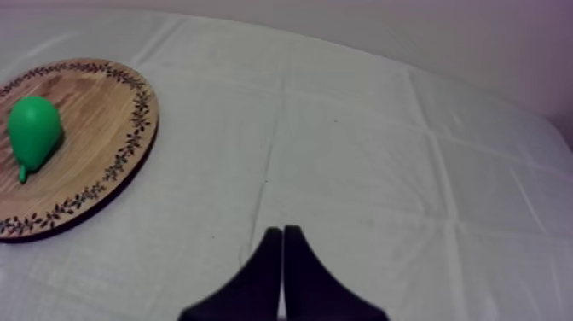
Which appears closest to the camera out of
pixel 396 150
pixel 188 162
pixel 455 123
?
pixel 188 162

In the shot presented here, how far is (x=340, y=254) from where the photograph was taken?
11.90 inches

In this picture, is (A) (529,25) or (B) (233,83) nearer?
(B) (233,83)

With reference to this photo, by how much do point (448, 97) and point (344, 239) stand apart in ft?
1.318

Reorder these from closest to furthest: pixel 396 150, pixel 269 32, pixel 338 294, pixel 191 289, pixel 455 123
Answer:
pixel 338 294 < pixel 191 289 < pixel 396 150 < pixel 455 123 < pixel 269 32

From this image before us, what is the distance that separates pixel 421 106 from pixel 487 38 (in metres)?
0.240

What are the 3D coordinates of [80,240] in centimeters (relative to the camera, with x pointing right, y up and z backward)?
(-19.2, -7.0, -24.4)

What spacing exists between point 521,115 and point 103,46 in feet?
2.765

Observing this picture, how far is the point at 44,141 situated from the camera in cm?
26.4

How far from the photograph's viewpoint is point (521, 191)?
433 millimetres

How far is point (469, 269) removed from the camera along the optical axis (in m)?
0.316

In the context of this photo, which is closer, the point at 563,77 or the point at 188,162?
the point at 188,162

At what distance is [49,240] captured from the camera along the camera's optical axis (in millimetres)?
235

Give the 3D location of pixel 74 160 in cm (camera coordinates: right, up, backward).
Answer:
(-23.2, 0.1, -29.1)

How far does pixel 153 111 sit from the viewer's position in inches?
14.21

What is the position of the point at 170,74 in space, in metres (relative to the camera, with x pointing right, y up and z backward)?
(-0.179, 0.124, -0.436)

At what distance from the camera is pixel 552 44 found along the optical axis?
1.799 feet

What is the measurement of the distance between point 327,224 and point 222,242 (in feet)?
0.337

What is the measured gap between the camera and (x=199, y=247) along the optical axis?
0.895 ft

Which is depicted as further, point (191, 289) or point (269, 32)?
point (269, 32)

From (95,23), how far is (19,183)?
1.281 feet

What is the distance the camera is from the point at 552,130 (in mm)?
621

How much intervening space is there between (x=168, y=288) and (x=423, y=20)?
0.598 metres
